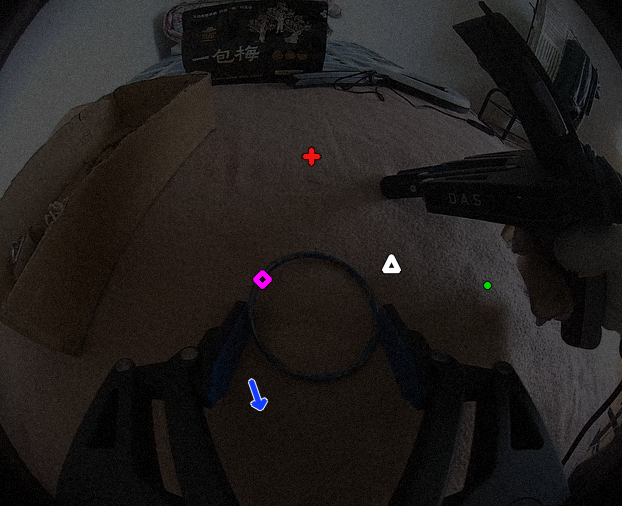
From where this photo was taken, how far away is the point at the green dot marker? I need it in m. 0.142
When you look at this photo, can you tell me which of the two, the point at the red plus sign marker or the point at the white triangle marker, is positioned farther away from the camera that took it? point at the red plus sign marker
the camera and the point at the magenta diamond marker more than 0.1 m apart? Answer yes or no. yes
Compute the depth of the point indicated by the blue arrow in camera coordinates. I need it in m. 0.090
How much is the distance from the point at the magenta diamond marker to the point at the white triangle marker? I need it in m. 0.079
